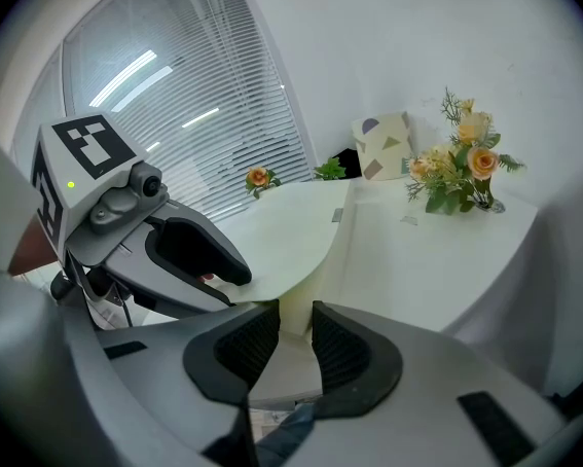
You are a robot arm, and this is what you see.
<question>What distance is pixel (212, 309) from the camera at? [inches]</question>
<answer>That's 3.9 inches.</answer>
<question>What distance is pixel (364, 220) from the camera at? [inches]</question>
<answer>That's 11.1 inches.</answer>
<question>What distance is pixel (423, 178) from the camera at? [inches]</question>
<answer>That's 7.9 inches.</answer>
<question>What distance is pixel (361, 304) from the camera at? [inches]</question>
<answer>That's 6.0 inches.</answer>
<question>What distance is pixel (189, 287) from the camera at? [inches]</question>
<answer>That's 3.8 inches.</answer>
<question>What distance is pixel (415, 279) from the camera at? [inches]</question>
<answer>That's 5.6 inches.</answer>
